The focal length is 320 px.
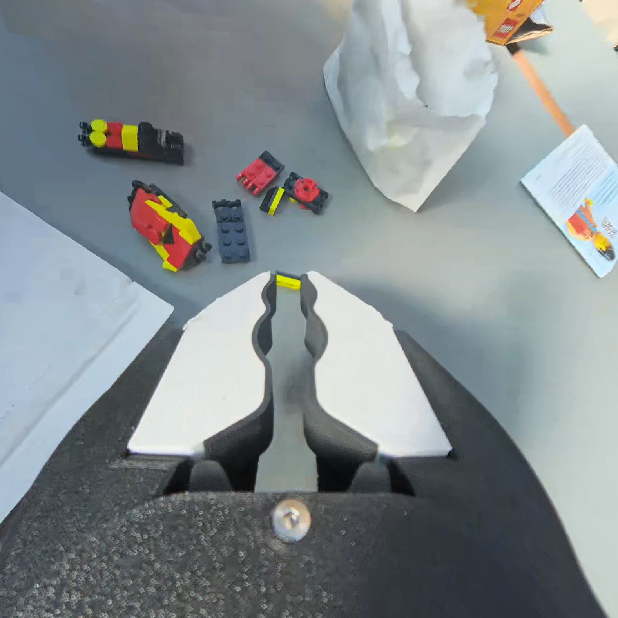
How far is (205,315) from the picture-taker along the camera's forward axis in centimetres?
9.8

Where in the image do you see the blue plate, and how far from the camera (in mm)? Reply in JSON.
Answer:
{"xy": [232, 231], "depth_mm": 180}

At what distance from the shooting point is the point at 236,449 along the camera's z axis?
6.8cm

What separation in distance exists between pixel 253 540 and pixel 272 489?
12.9cm

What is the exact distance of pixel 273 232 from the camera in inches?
7.67

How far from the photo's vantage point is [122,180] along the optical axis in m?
0.17

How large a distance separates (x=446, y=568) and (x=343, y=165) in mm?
225

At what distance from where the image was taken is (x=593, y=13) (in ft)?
6.49

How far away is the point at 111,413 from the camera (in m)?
0.07

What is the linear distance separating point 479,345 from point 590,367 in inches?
3.99

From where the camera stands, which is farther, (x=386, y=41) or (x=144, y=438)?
(x=386, y=41)

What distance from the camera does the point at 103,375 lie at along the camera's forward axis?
0.14 meters

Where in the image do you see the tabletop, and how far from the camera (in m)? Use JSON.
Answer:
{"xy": [443, 332], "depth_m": 0.219}

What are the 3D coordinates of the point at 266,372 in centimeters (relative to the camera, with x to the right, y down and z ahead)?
(-1.1, 1.6, 8.0)

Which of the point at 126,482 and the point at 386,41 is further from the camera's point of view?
the point at 386,41

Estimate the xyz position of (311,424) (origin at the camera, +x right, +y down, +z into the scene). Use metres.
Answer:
(0.000, 0.027, 0.076)

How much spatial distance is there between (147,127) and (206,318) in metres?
0.14

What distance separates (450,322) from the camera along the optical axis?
0.732 feet

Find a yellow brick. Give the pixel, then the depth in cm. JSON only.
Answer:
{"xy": [287, 281], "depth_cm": 18.2}

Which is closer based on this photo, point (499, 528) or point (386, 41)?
point (499, 528)
